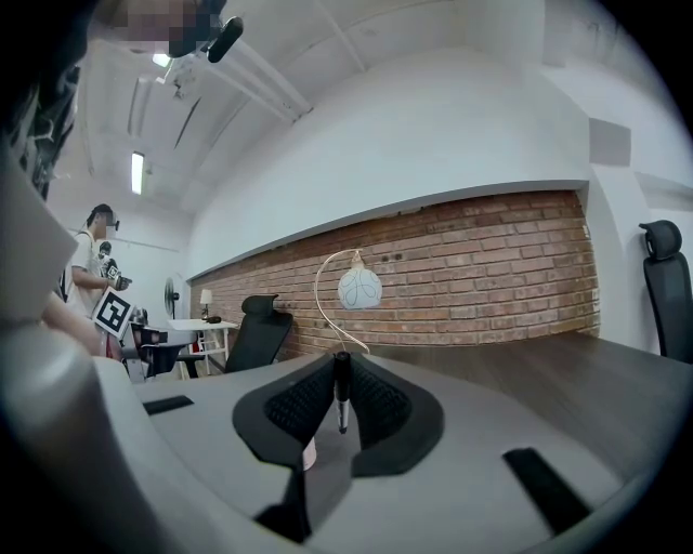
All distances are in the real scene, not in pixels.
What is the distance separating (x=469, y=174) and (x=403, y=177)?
302 mm

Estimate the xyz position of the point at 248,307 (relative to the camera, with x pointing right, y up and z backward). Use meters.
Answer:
(-0.717, -0.248, -1.083)

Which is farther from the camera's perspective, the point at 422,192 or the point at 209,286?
the point at 209,286

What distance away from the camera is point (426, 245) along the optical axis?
2.441ft

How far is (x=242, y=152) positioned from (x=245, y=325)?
2462 mm

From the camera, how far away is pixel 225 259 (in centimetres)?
156.5

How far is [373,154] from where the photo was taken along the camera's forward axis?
79.3 centimetres

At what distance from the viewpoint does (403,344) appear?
0.739 metres

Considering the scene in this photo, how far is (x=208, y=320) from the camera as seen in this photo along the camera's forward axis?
1385 mm

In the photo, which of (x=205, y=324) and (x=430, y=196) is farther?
(x=205, y=324)

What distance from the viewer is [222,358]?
1.742 metres

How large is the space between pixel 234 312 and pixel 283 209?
1.284 metres

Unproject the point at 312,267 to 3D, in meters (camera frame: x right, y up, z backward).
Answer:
(-0.227, 0.042, -1.078)

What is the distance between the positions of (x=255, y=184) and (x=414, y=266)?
1.709 m

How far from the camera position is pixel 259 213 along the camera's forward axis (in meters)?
1.295

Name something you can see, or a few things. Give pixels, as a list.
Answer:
- pen [342, 392]
- holder [309, 452]

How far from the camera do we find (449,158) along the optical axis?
0.586m

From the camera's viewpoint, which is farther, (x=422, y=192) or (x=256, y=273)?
(x=256, y=273)
